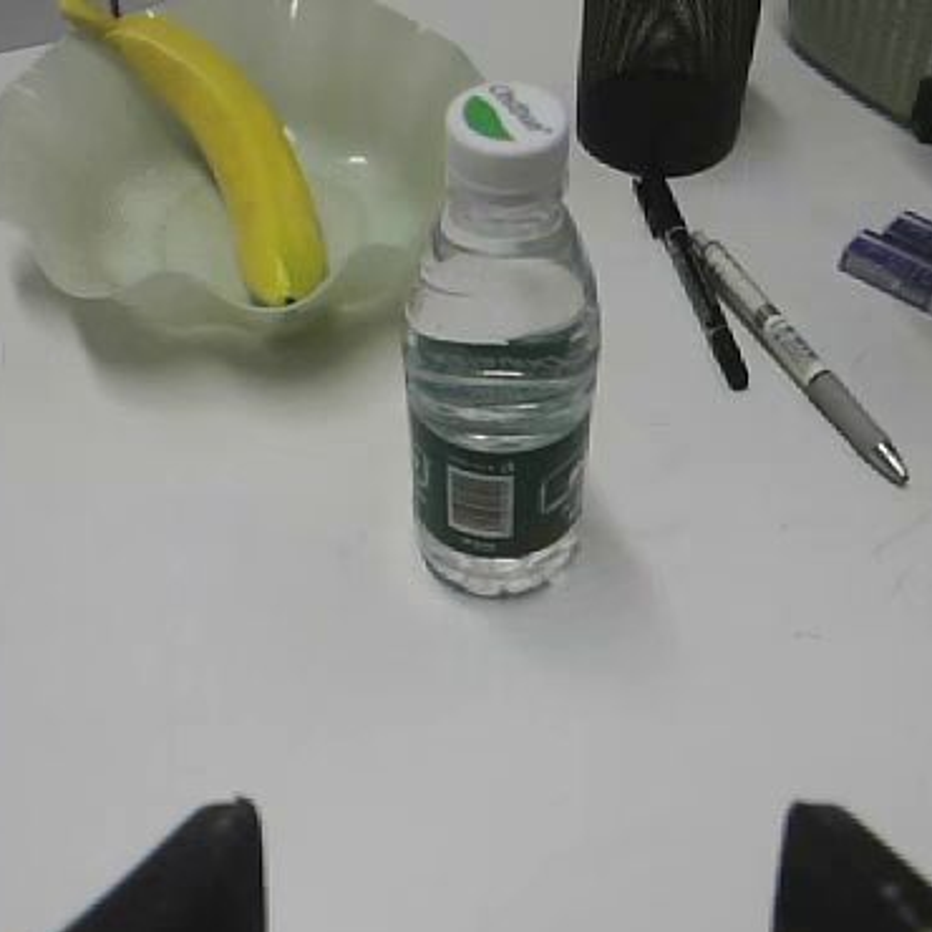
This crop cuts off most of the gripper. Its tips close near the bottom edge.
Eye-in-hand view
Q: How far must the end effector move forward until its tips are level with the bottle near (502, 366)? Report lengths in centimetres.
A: 24.1 centimetres or so.
